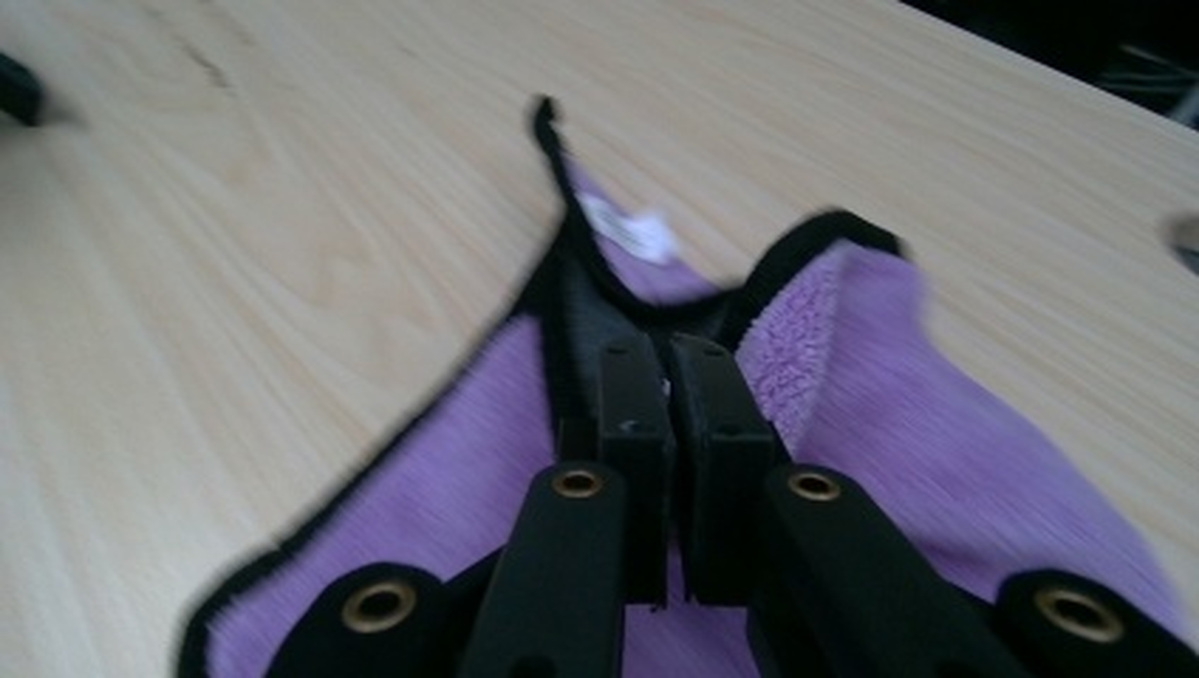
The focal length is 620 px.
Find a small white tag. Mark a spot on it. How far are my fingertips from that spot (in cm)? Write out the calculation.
Where the fingertips would meet: pixel (647, 374), depth ≈ 11.2 cm
Small white tag: pixel (637, 233), depth ≈ 23.2 cm
Ahead = object depth - fingertip depth = 23.2 - 11.2 = 12.0 cm
Right of the fingertips ≈ 0.6 cm
Down from the fingertips ≈ -4.6 cm
Total distance = sqrt(ahead^2 + right^2 + down^2) = sqrt(12.0^2 + 0.6^2 + (-4.6)^2) = 12.9 cm
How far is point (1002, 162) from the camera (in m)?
0.273
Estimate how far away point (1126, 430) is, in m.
0.192
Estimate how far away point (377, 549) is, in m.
0.152
